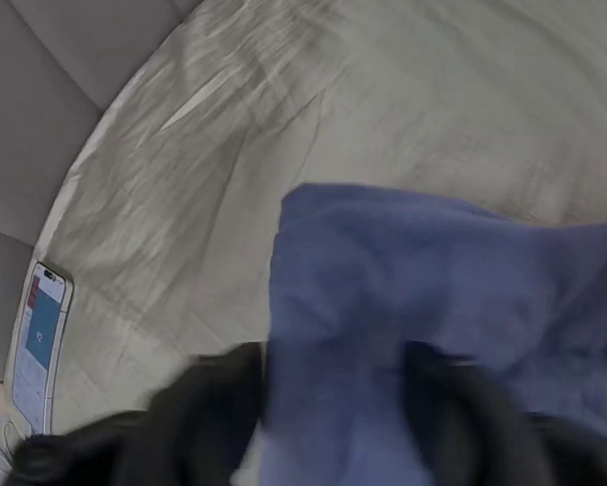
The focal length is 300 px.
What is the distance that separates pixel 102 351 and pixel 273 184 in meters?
0.18

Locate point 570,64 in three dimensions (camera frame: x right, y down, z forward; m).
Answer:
(0.257, -0.169, 0.179)

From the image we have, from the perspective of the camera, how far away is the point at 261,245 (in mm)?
188

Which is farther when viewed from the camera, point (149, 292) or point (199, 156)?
point (199, 156)

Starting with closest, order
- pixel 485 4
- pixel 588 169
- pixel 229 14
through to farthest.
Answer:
pixel 588 169 → pixel 485 4 → pixel 229 14

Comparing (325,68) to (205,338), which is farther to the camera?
(325,68)

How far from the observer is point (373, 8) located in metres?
0.24

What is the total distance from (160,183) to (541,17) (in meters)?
0.43

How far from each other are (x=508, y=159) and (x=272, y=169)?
164 millimetres

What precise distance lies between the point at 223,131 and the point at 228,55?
0.10m

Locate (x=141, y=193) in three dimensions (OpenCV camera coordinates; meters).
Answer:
(-0.130, -0.037, 0.220)

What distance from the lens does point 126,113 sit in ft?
0.85

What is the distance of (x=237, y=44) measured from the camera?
0.836 feet

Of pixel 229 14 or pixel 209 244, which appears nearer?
pixel 209 244

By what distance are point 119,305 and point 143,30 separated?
30.2 centimetres

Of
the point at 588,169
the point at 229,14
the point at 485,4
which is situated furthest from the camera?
the point at 229,14

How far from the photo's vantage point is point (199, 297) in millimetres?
186

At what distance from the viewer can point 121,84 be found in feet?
0.91

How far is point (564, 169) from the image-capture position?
0.519 feet

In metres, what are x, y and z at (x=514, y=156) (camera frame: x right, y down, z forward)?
(0.145, -0.058, 0.170)

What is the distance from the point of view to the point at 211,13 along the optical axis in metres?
0.29

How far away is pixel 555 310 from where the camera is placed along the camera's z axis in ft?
0.44

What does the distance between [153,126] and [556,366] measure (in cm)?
35.6
